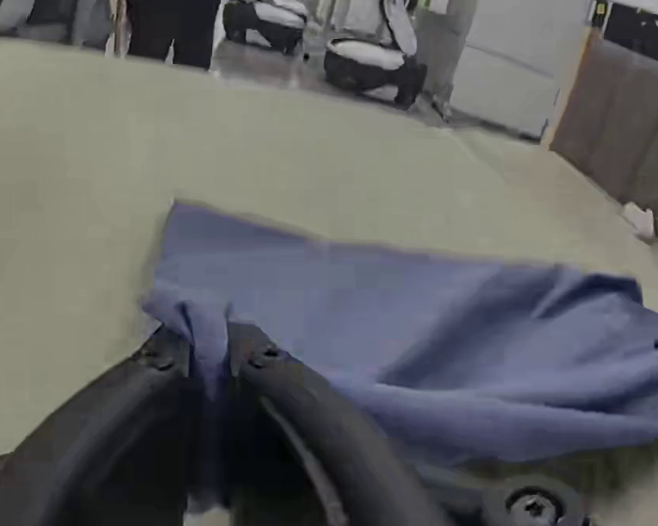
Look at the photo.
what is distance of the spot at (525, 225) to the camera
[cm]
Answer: I'd say 69.5 centimetres.
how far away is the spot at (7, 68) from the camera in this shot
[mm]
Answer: The camera is 556 millimetres from the spot at (7, 68).
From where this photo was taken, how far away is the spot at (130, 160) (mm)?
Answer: That's 474 millimetres.
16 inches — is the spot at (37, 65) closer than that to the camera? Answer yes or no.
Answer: No
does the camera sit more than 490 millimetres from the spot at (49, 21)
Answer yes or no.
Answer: Yes
